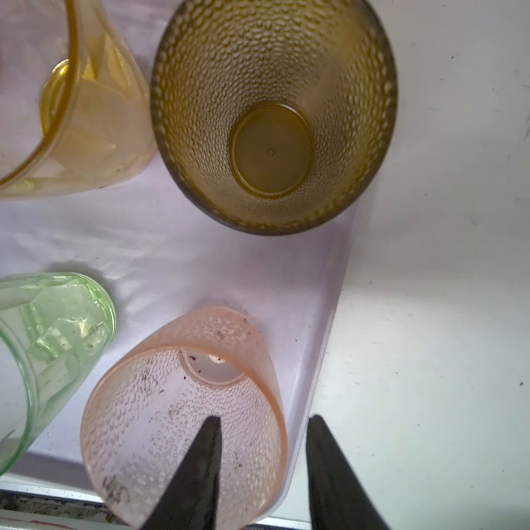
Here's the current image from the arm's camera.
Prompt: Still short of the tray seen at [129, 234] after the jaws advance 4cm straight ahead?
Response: yes

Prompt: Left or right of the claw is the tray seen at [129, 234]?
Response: Hmm, left.

